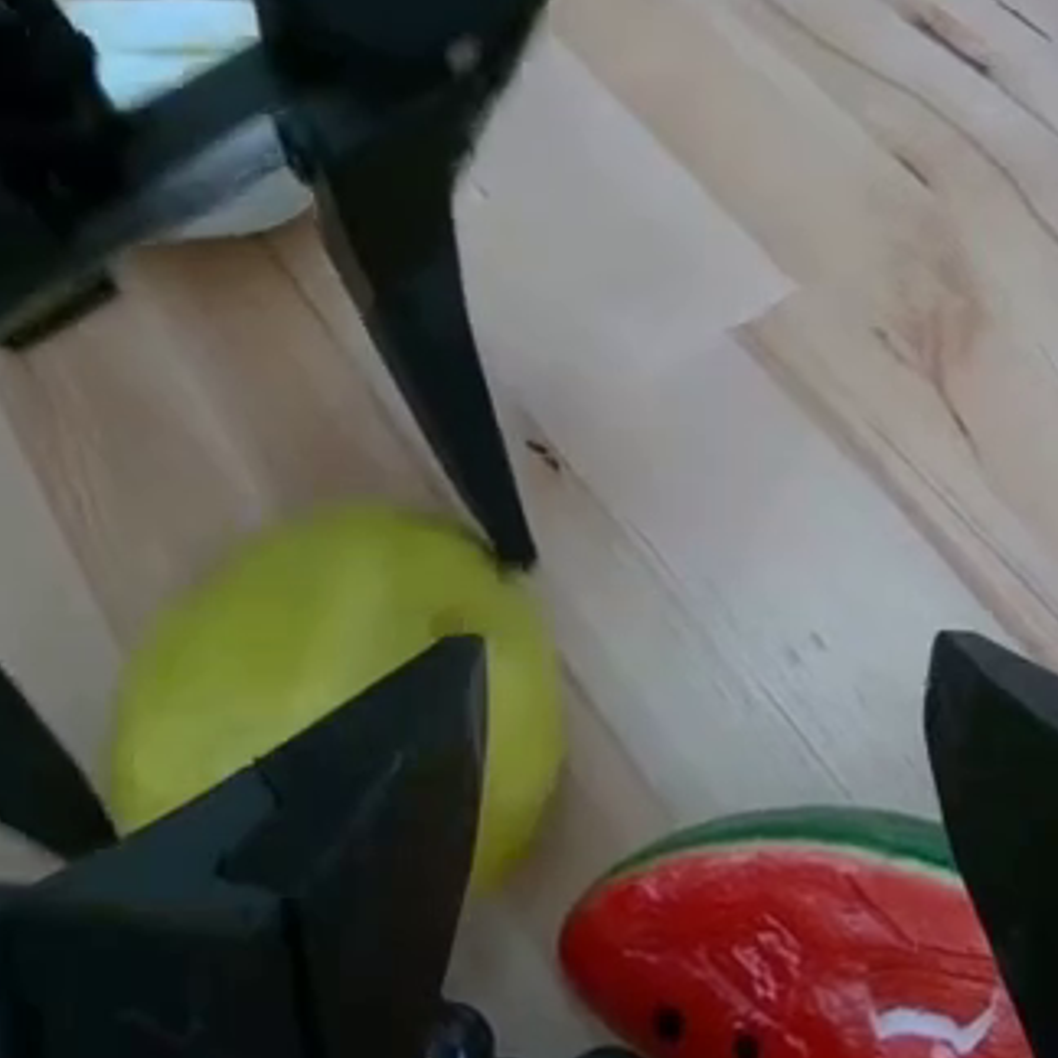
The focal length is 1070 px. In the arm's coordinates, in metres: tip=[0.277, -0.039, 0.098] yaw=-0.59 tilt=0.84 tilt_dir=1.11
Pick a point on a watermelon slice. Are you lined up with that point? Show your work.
Watermelon slice: at (798, 951)
Where the gripper would land if lowered vertically: (749, 814)
Offset right in the image ~ 0.007 m
Offset up in the image ~ -0.021 m
Image right, in the arm's axes = (cos(yaw), sin(yaw)) = (cos(-0.59), sin(-0.59)) = (0.831, -0.556)
Image up, in the arm's axes = (-sin(yaw), cos(yaw)) = (0.556, 0.831)
Move = offset right * image right + offset up * image up = 0.007 * (0.831, -0.556) + (-0.021) * (0.556, 0.831) = (-0.006, -0.021) m
New position = tip + move = (0.277, -0.039) + (-0.006, -0.021) = (0.271, -0.060) m
Length of the move = sqrt((-0.006)**2 + (-0.021)**2) = 0.022 m
Lined up (within 0.02 m)? 0.022 >= 0.02, so no
